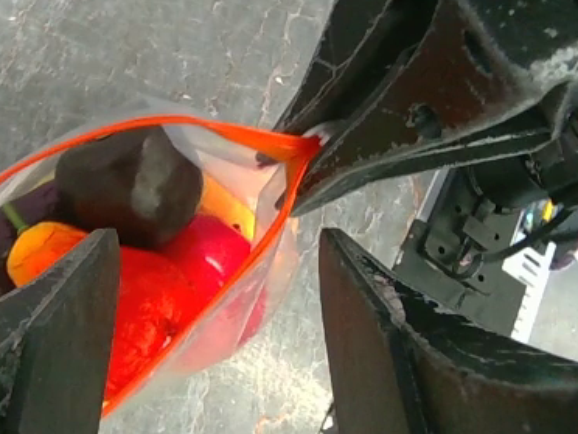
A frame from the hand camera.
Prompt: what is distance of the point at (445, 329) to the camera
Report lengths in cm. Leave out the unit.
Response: 8.8

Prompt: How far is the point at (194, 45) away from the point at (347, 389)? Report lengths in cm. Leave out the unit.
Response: 38.5

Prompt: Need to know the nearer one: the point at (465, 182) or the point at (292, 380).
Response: point at (292, 380)

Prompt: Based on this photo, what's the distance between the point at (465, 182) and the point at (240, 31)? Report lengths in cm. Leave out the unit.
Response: 22.2

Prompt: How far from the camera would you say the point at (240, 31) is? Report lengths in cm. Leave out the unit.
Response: 47.5

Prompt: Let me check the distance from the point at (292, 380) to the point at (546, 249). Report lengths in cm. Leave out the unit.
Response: 26.2

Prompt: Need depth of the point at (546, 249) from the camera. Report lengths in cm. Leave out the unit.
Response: 55.0

